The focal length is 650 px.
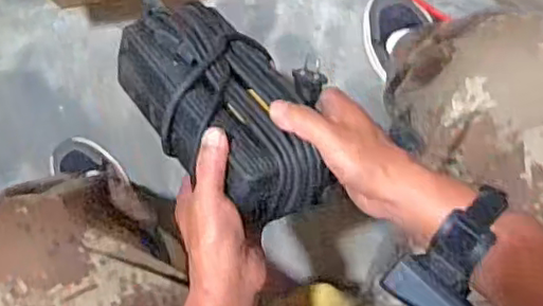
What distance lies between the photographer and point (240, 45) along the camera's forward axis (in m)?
0.582

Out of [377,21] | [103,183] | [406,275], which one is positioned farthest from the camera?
[377,21]

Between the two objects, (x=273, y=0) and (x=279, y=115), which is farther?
(x=273, y=0)

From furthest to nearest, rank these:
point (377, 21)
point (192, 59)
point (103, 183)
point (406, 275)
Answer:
point (377, 21), point (103, 183), point (192, 59), point (406, 275)

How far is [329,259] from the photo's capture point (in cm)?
97.0

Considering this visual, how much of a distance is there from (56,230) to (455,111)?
328 millimetres

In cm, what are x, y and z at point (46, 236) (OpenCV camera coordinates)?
(-17.5, 6.5, 49.6)

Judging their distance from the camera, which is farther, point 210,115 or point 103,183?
point 103,183

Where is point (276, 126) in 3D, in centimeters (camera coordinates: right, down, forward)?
(0.4, -2.1, 51.7)

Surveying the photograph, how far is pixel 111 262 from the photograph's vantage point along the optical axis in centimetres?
51.2

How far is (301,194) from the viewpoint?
528 millimetres

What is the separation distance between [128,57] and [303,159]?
0.193 meters

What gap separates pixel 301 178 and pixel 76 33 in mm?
599

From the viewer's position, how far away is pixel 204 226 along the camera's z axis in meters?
0.498

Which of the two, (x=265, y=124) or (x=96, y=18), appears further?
(x=96, y=18)

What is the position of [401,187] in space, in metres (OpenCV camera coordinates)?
(0.098, 0.026, 0.498)

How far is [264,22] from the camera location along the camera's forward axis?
3.229 ft

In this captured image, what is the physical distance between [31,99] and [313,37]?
44.5cm

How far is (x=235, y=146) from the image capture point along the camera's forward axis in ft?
1.670

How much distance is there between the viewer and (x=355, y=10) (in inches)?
38.70

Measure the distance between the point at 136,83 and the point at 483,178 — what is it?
310mm

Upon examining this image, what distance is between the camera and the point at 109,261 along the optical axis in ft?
1.682

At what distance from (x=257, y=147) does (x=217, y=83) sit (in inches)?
2.80
